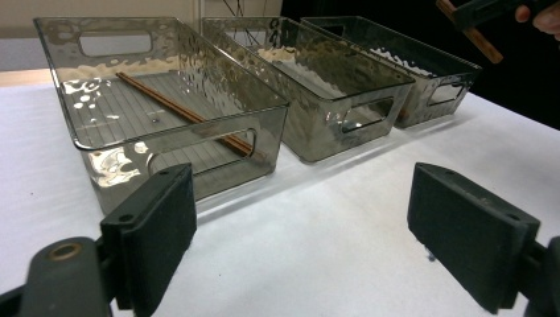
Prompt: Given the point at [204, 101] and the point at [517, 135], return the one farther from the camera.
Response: The point at [517, 135]

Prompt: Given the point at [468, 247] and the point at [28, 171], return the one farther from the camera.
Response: The point at [28, 171]

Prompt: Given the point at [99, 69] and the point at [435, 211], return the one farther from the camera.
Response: The point at [99, 69]

